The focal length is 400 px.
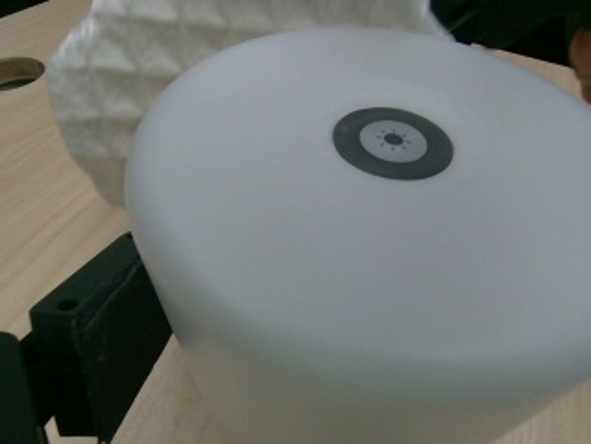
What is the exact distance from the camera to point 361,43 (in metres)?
0.075

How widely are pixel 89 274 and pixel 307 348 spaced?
5.2 centimetres

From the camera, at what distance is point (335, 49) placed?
7.5 cm

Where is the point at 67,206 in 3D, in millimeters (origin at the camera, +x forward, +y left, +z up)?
(215, 118, 8)

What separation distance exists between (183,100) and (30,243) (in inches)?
7.00

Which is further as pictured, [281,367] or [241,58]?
[241,58]

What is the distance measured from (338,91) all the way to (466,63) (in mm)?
30

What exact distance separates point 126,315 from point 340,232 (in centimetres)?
4.5

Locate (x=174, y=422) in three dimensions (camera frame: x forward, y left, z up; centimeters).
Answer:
(14.7, 4.3, -7.2)

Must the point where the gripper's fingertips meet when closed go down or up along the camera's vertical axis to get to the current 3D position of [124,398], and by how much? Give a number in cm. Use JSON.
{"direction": "down", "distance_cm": 2.4}

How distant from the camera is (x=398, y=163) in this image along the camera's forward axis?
0.199ft

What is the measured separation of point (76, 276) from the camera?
7.3cm

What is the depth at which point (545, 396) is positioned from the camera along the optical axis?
39mm

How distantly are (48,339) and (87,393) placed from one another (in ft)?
0.034

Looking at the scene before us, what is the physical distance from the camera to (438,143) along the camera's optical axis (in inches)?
2.53

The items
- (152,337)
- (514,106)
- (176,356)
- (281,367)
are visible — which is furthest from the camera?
(176,356)

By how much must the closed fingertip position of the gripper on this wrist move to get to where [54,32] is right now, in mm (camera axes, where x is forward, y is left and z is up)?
(237, 219, 167)

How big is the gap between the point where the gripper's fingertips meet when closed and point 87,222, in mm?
154

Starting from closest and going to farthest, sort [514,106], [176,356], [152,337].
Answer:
[514,106]
[152,337]
[176,356]

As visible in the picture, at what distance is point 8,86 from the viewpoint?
0.316 metres

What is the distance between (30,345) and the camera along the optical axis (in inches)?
2.53

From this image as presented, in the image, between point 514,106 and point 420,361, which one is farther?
point 514,106

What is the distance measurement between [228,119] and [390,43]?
0.036 m

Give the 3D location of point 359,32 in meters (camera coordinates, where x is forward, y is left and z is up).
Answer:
(0.078, -0.013, 0.037)

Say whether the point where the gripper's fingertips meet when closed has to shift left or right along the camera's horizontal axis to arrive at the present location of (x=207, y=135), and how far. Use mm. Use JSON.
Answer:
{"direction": "left", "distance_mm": 29}

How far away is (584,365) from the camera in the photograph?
0.121 feet

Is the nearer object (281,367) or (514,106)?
(281,367)
